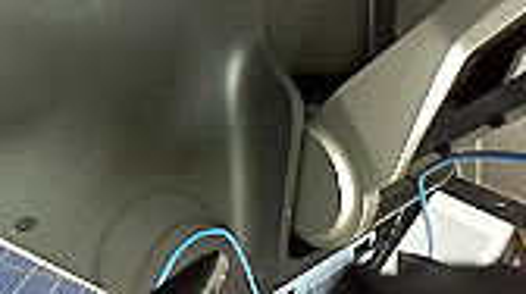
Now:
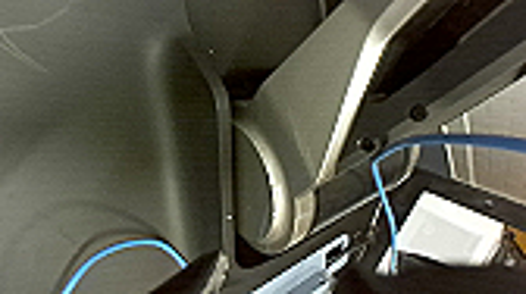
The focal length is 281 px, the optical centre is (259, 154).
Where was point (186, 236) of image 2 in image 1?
[246, 228]
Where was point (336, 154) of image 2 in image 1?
[410, 157]
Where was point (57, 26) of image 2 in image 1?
[159, 32]
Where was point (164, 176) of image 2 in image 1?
[232, 172]
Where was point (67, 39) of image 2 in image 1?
[165, 44]
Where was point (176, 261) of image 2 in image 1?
[236, 252]
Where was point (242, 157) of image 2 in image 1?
[308, 156]
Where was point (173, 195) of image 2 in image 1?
[238, 189]
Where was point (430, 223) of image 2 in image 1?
[441, 222]
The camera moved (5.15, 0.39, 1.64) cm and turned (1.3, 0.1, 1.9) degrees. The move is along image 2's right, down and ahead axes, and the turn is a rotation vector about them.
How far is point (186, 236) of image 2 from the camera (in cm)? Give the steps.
Same point in image 1: (246, 228)
Lens distortion: small
With the camera's turn undone = (246, 228) rotated by (-1.3, -0.1, -1.9) degrees = (248, 235)
Disparity in x = 248 - 186 = 62 px
Pixels from centre = 248 - 259 = -11 px
Depth = (focal length · move right - pixels from centre · move ahead) / disparity = (281 · 5.15 - (-11) · 1.64) / 62 = (1447.15 - (-18.04)) / 62 = 1465.19 / 62 = 23.6 cm
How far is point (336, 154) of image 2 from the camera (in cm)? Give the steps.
Same point in image 1: (410, 157)
Lens distortion: small
With the camera's turn undone = (410, 157) rotated by (-1.3, -0.1, -1.9) degrees = (410, 158)
Disparity in x = 410 - 336 = 74 px
Pixels from centre = 410 - 259 = 151 px
Depth = (focal length · move right - pixels from centre · move ahead) / disparity = (281 · 5.15 - 151 · 1.64) / 74 = (1447.15 - 247.64) / 74 = 1199.51 / 74 = 16.2 cm
